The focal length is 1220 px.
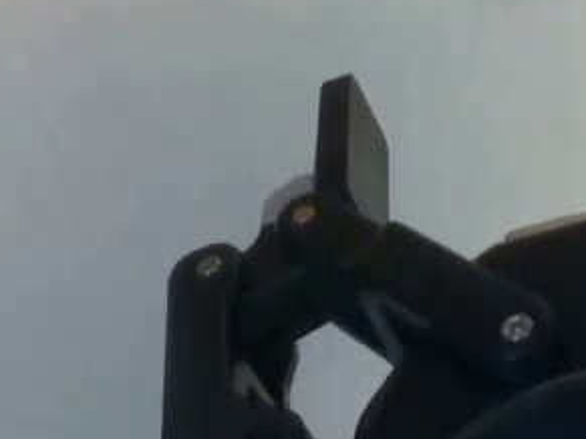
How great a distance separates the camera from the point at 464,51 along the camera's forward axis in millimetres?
433

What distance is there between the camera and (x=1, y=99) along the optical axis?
459 millimetres

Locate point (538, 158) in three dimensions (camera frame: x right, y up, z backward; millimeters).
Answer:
(93, 23, -457)

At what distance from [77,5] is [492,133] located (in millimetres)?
155

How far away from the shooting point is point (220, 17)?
0.43 metres

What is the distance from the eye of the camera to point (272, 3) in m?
0.43

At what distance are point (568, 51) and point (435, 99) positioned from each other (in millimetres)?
51

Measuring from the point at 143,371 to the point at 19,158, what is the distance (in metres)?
0.11

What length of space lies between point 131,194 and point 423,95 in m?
0.12

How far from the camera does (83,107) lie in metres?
0.46

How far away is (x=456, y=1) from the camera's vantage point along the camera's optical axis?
1.384 feet

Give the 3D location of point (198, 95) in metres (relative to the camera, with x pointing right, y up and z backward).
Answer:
(-0.034, 0.045, -0.452)

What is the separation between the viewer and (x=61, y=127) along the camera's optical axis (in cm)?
46.4

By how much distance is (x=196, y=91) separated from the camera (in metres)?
0.45

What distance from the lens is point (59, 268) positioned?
502 mm

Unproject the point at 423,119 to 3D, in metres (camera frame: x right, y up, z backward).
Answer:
(0.048, 0.037, -0.451)
